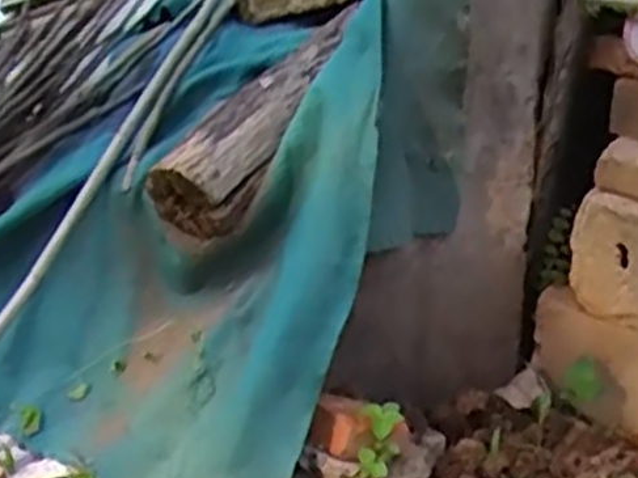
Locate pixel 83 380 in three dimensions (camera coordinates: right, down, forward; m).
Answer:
(-0.353, 0.212, 1.355)

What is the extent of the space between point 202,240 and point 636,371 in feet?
2.39

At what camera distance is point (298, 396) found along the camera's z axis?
1.21m

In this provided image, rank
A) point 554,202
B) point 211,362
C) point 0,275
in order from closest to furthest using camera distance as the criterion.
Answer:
point 211,362 < point 0,275 < point 554,202

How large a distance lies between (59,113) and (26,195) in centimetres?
17.5

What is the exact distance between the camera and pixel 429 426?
4.698ft

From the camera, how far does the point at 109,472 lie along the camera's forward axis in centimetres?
122.9

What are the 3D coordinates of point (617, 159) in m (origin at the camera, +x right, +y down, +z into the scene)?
(0.451, -0.121, 1.393)

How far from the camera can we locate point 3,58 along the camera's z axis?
63.14 inches

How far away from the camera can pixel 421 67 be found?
4.174 feet

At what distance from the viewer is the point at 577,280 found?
1.48 metres

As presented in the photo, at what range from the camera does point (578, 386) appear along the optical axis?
4.805 ft

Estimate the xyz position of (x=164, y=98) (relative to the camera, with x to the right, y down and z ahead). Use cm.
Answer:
(-24.5, -22.2, 144.5)

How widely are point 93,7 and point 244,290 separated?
0.65 meters

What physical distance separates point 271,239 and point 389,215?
6.84 inches

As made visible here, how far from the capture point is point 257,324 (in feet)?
4.16

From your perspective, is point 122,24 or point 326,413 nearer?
point 326,413

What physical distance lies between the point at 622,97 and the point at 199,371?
30.43 inches

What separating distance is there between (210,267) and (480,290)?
460mm

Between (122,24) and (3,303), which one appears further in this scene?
(122,24)

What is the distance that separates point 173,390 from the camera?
1285 mm

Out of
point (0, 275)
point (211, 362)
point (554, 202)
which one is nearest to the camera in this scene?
point (211, 362)

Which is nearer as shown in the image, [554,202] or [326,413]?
[326,413]
